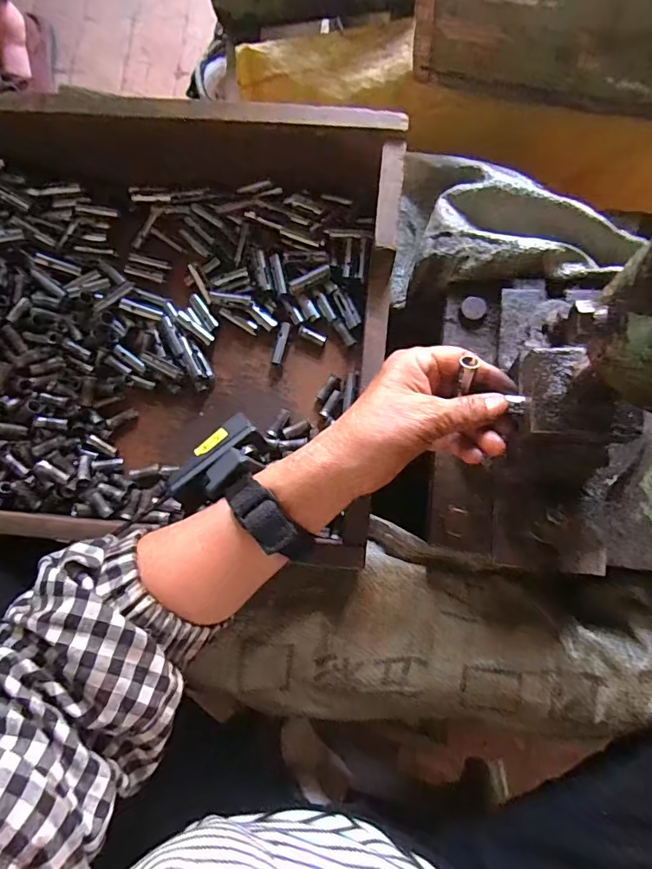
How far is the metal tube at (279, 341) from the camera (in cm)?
42.3
